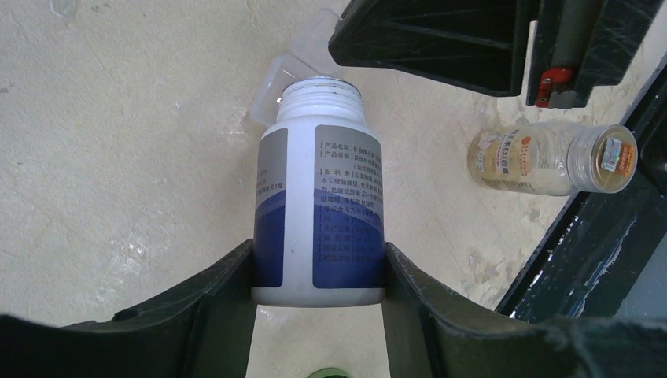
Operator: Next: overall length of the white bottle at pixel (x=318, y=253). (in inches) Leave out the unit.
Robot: 3
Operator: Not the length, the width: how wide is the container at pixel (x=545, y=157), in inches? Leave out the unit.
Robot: 2
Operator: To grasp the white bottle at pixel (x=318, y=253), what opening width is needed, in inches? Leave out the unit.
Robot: 2
